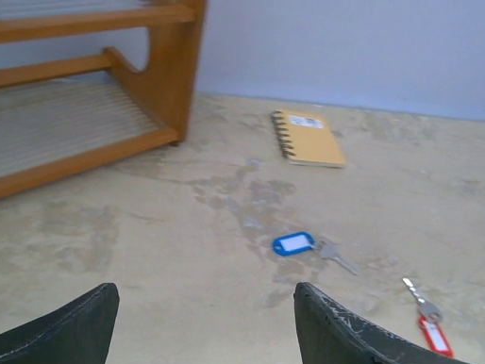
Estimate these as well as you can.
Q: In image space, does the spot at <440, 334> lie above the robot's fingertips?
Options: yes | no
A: no
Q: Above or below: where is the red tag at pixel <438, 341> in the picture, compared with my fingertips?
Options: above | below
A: below
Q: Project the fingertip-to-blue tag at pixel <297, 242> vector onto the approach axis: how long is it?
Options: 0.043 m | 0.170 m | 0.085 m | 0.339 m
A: 0.170 m
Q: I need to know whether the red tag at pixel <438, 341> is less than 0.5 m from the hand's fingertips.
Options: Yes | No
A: Yes
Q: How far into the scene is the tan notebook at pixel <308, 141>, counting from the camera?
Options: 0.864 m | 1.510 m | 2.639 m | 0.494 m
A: 0.494 m
